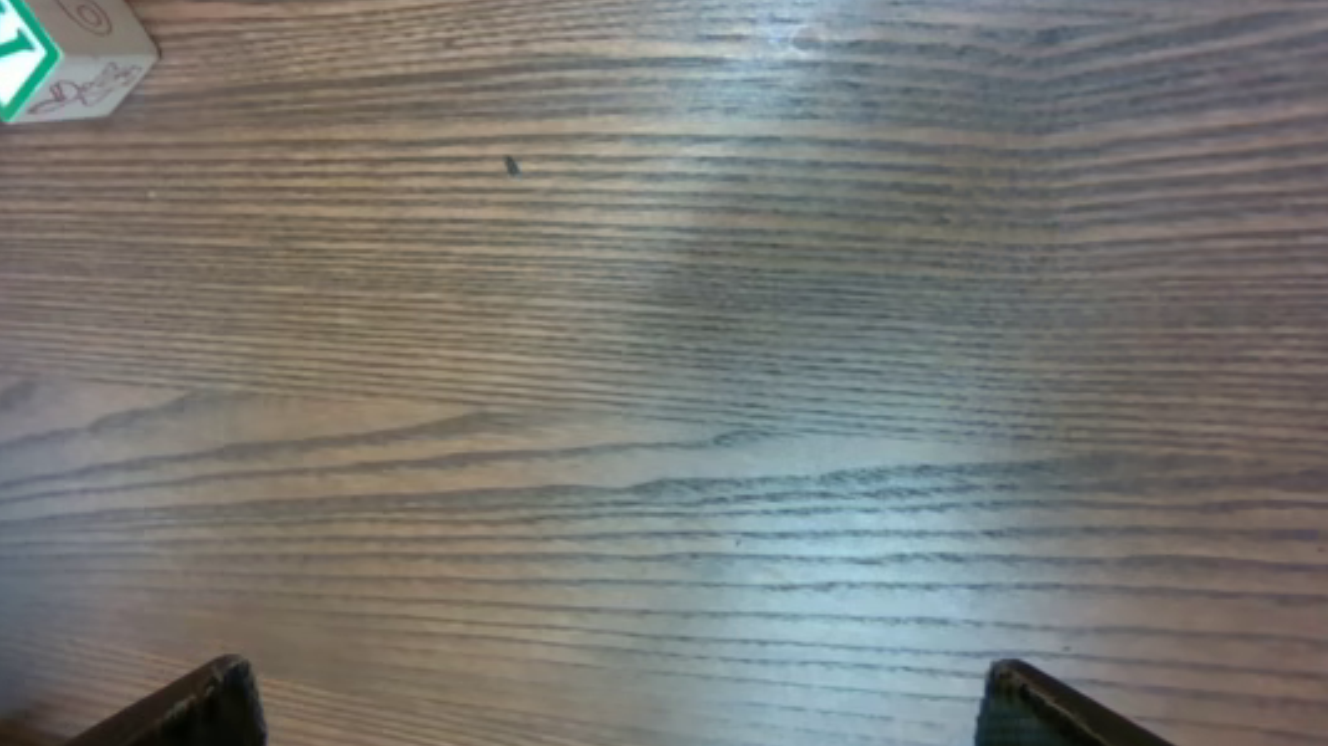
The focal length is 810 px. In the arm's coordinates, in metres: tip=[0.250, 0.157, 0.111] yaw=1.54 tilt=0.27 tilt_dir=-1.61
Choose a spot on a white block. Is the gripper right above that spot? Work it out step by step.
White block: pixel (33, 21)
Going straight down, the gripper lands at: (749, 354)
Error right in the image ~ -0.169 m
Error up in the image ~ 0.077 m
Image right, in the arm's axes = (cos(yaw), sin(yaw)) = (cos(1.54), sin(1.54)) = (0.031, 1.000)
Image up, in the arm's axes = (-sin(yaw), cos(yaw)) = (-1.000, 0.031)
Move = error right * image right + error up * image up = -0.169 * (0.031, 1.000) + 0.077 * (-1.000, 0.031) = (-0.082, -0.167) m
Goal = tip + move = (0.250, 0.157) + (-0.082, -0.167) = (0.168, -0.010) m
Length of the move = sqrt((-0.082)**2 + (-0.167)**2) = 0.186 m
Lined up (within 0.02 m)? 0.186 >= 0.02, so no
